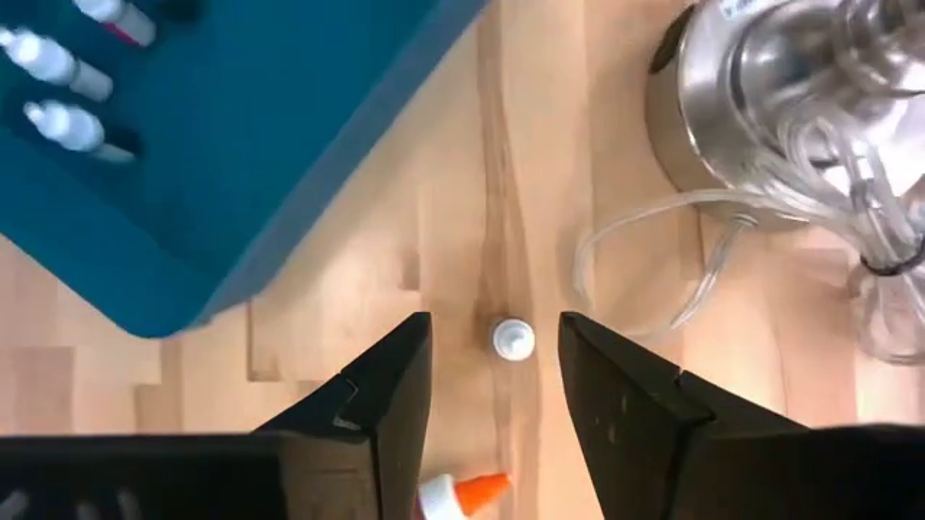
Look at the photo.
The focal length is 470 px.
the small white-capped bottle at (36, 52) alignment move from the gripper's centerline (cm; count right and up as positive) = -19.2, 6.8
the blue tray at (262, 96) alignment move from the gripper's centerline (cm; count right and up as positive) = -11.2, 4.9
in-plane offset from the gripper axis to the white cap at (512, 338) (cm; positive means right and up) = 1.1, -4.2
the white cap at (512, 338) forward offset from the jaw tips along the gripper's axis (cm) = 7.3
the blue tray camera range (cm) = 24.0
